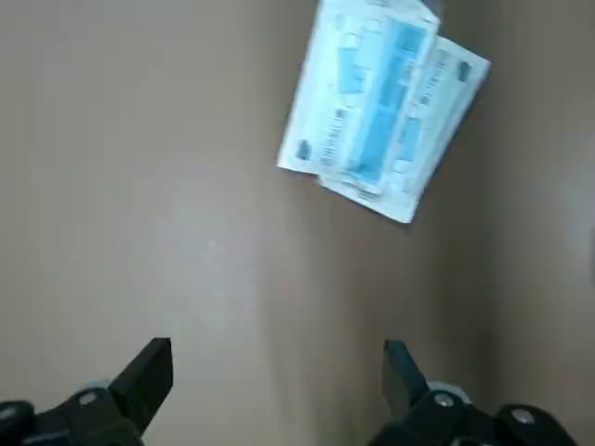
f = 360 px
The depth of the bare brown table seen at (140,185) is 19 inches.
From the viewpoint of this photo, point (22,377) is 21 inches away.
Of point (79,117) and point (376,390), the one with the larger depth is point (376,390).
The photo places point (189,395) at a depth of 22 inches.
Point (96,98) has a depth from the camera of 18 inches.
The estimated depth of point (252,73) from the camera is 18 inches.
